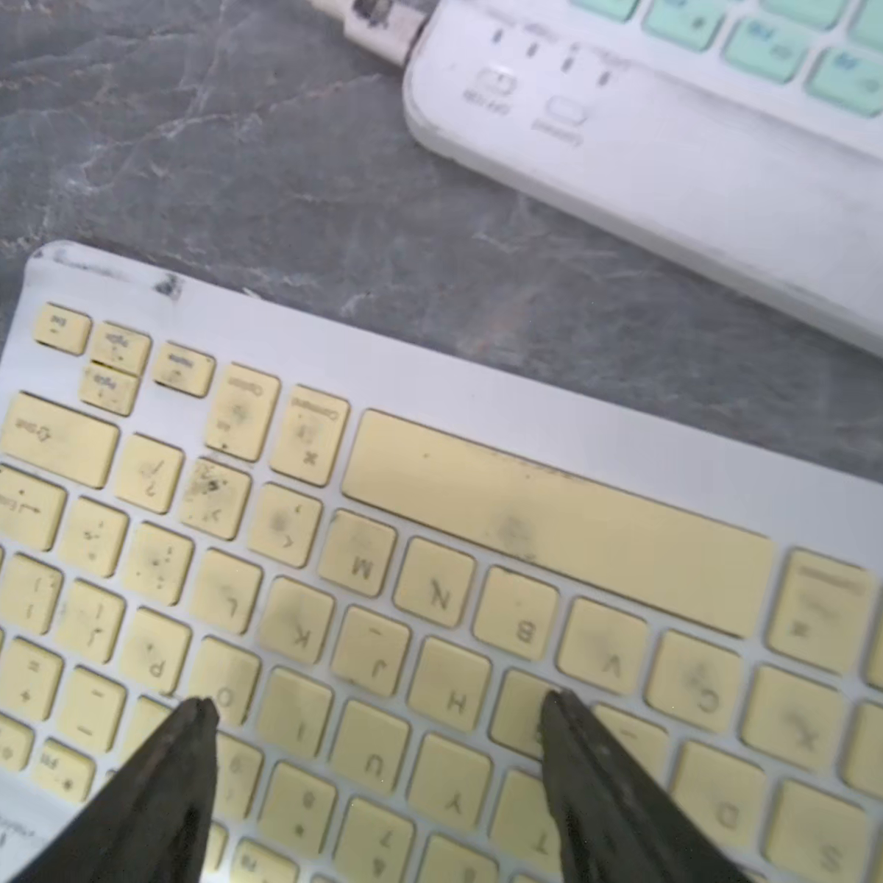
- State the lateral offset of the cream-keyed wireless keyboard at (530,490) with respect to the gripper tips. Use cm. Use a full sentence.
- The side-to-side move that centers the gripper on the cream-keyed wireless keyboard at (530,490) is 2.9 cm to the right.
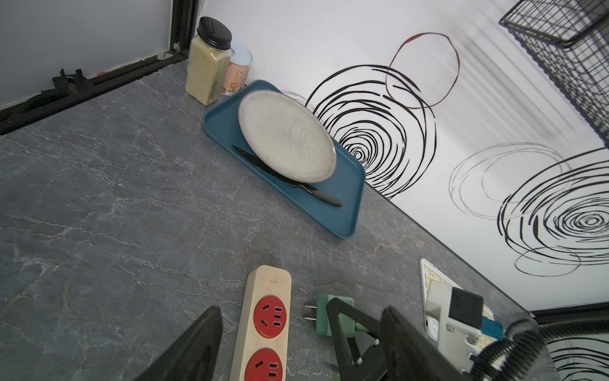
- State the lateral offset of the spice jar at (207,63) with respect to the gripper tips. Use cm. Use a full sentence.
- The side-to-side move that centers the gripper on the spice jar at (207,63) is 13.2 cm to the left.
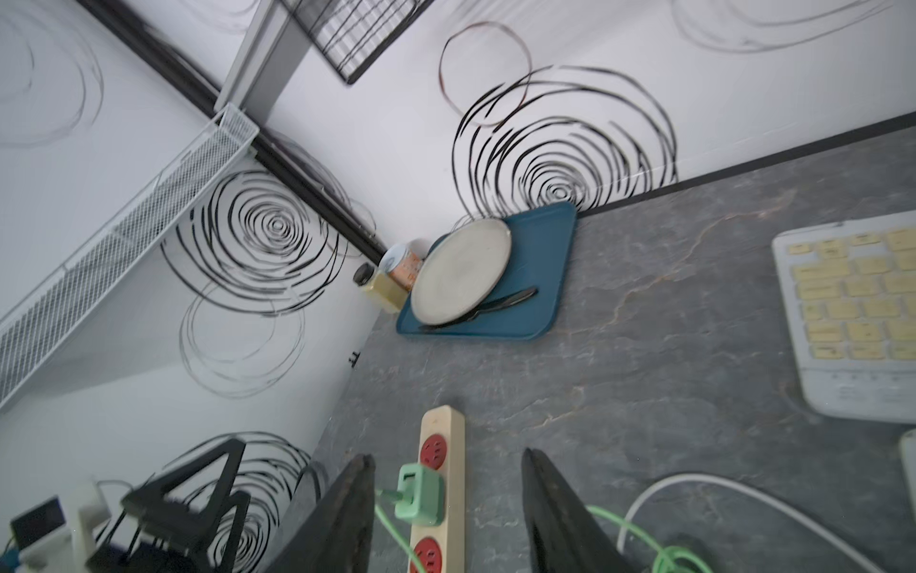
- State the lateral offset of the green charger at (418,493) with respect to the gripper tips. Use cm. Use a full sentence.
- The side-to-side move that centers the gripper on the green charger at (418,493) is 2.8 cm to the left.
